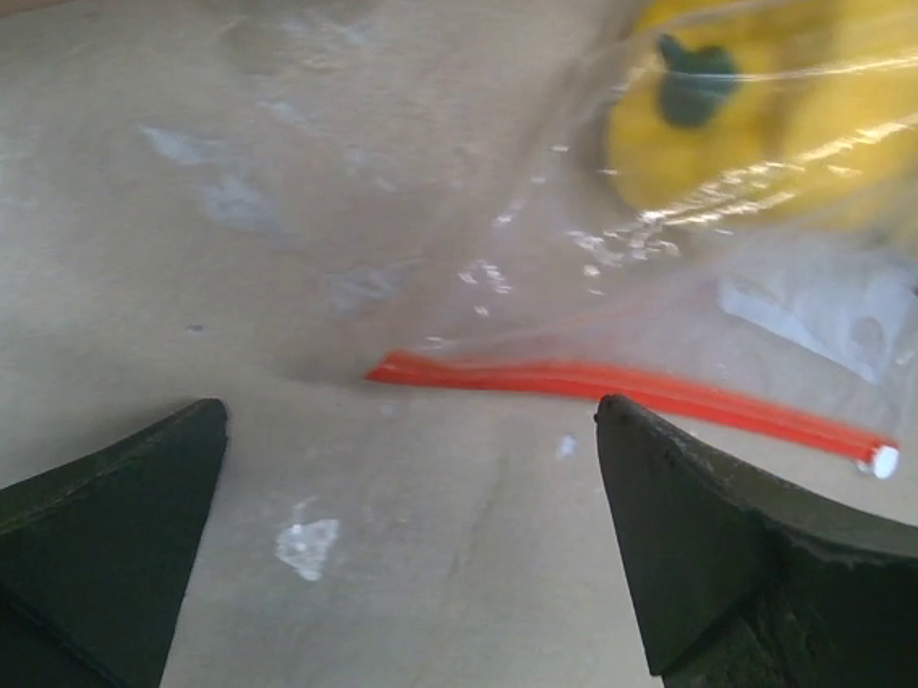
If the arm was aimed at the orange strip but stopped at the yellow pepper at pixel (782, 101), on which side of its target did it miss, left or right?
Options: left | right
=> right
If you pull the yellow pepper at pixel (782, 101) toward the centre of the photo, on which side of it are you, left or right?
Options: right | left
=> left
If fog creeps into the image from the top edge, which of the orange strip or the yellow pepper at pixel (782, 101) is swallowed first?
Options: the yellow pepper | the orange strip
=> the yellow pepper
